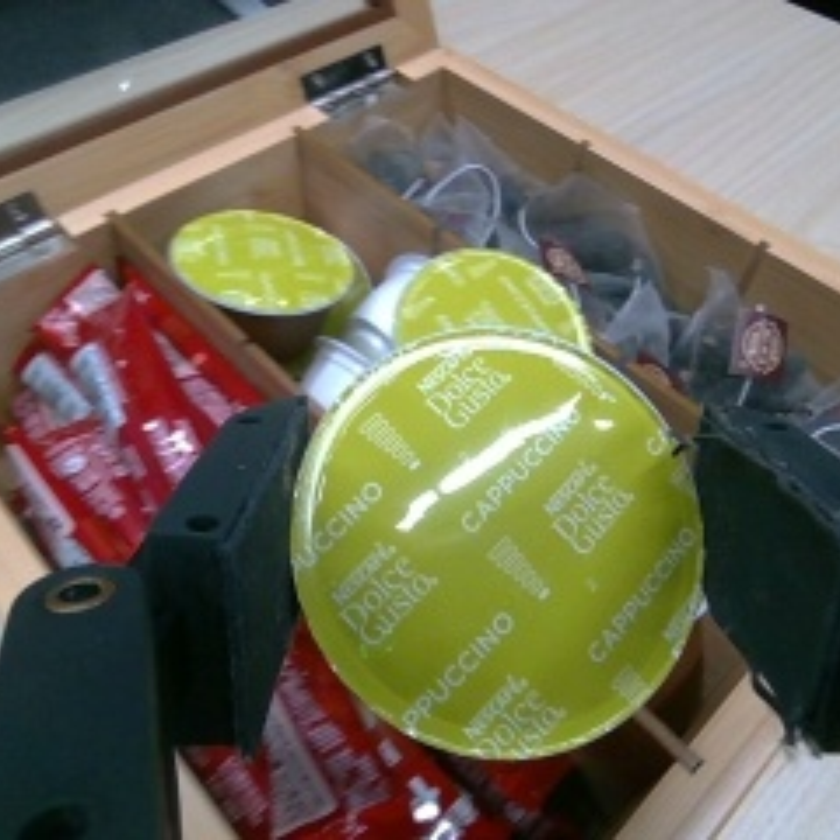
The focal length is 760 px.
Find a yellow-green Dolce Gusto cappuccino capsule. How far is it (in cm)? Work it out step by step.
Position in the image: (495, 512)
Opposite edges: (481, 753), (513, 338)
Size in the image = sqrt((513 - 481)^2 + (753 - 338)^2) = 416 px
Real size: about 4.8 cm
Depth = focal length * real size / size in the image = 760 * 4.8 / 416 = 8.8 cm
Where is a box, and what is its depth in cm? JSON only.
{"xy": [218, 148], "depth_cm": 25.0}
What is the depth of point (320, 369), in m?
0.22
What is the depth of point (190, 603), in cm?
6.9
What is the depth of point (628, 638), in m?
0.09
